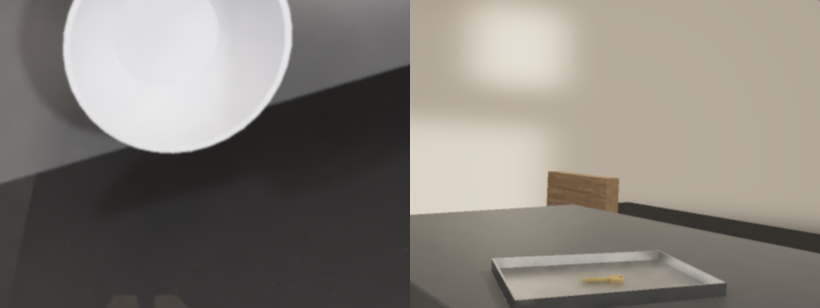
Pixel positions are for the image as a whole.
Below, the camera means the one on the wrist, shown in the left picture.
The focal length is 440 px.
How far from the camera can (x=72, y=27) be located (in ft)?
0.678

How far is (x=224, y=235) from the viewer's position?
0.340 m

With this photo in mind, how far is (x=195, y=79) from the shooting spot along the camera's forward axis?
27.0 cm

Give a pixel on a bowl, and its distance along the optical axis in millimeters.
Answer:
[177, 40], 257 millimeters

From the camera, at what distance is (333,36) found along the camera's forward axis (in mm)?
285

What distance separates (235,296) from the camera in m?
0.293

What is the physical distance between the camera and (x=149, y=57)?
0.257 m
